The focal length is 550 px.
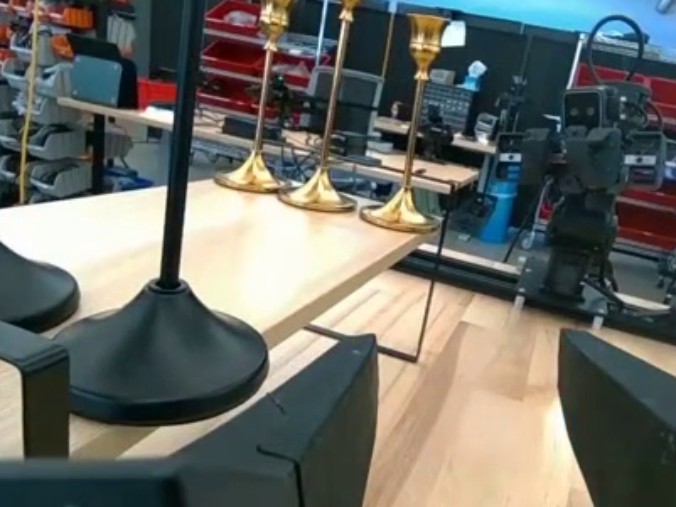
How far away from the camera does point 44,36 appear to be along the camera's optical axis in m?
2.615

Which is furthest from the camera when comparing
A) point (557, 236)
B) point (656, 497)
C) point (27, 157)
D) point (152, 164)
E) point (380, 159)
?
point (152, 164)

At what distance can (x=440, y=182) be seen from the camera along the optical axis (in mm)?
2065

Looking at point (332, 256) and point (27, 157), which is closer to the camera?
point (332, 256)

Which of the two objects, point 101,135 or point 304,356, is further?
point 101,135

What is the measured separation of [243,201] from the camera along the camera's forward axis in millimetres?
438

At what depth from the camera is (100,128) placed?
9.564 ft

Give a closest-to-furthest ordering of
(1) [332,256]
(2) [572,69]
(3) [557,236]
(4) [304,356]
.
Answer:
1. (1) [332,256]
2. (4) [304,356]
3. (3) [557,236]
4. (2) [572,69]

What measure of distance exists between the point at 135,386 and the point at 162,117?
8.094ft

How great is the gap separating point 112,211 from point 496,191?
411.2 cm

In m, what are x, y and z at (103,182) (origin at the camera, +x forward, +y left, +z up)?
(3.071, 1.204, 0.370)

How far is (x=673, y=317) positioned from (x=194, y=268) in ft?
2.084

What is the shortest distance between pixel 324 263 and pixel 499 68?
470.4 cm

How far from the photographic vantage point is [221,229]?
1.182 feet

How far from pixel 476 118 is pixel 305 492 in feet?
15.909

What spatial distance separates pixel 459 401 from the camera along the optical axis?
0.470 metres

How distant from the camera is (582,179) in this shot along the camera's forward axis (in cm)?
53.6

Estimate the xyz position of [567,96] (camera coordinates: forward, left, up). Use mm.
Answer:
(582, -257, 177)

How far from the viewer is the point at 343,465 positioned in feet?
0.253

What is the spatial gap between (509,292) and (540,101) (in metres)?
4.153

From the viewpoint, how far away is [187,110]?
17.4 cm

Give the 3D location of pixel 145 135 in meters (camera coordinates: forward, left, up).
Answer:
(3.564, 1.154, 0.723)

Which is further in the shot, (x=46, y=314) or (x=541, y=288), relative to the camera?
(x=541, y=288)
